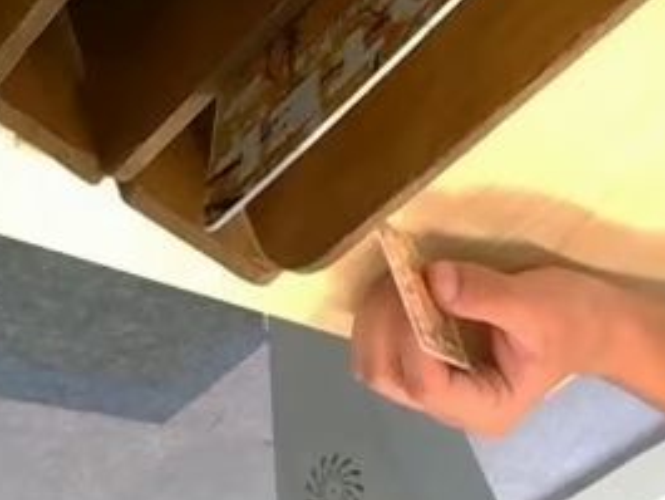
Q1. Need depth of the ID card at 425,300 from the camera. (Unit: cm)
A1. The ID card at 425,300 sits about 41.7 cm away.

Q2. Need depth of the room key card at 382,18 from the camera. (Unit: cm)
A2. The room key card at 382,18 sits about 11.6 cm away.

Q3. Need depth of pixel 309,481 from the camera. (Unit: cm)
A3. Pixel 309,481 sits about 130.2 cm away.

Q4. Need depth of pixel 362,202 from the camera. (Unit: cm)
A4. Pixel 362,202 sits about 15.4 cm away.

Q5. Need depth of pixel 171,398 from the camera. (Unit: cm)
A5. Pixel 171,398 sits about 211.7 cm away.

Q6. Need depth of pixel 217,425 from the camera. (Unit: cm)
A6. Pixel 217,425 sits about 227.8 cm away.

